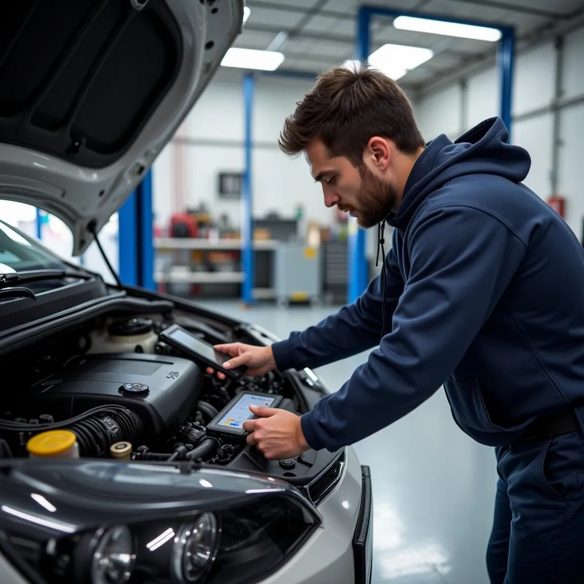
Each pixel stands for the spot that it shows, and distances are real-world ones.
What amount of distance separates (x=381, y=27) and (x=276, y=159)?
340 cm

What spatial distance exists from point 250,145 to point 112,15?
21.0 feet

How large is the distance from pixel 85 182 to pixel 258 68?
6.83 meters

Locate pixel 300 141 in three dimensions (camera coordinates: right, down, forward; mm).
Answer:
(20, -343, 1166)

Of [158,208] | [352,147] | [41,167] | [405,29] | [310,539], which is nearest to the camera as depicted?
[310,539]

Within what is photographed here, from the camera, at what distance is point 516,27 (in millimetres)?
6957

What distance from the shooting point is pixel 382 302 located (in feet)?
4.86

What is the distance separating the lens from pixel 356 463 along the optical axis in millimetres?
1344

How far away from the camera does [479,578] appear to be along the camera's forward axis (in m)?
1.68

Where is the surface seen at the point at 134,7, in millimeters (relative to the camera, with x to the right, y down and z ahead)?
(-413, -746, 1344)

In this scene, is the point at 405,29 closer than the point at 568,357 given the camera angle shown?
No

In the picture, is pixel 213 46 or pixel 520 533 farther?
pixel 213 46

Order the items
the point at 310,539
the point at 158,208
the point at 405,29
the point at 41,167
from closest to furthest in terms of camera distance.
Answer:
1. the point at 310,539
2. the point at 41,167
3. the point at 405,29
4. the point at 158,208

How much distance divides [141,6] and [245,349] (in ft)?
3.25

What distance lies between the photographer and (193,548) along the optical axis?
0.80m

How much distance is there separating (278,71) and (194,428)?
760 cm

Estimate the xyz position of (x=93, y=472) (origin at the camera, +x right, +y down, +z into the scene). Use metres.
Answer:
(-0.31, 0.28, 0.79)

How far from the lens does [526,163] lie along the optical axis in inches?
43.4

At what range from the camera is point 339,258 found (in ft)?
27.2

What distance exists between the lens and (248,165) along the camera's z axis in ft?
24.9

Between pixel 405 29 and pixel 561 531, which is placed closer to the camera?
pixel 561 531

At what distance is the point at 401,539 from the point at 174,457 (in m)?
1.28

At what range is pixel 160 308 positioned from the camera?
1.90 metres
